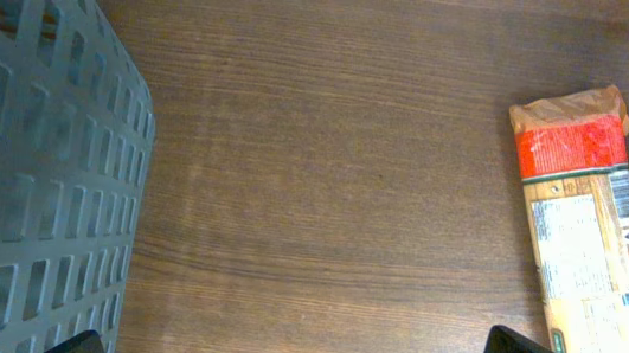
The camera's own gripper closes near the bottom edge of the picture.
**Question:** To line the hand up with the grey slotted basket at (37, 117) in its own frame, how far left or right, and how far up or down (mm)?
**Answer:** 121 to the left and 34 up

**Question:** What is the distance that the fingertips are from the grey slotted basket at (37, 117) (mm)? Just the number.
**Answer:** 166

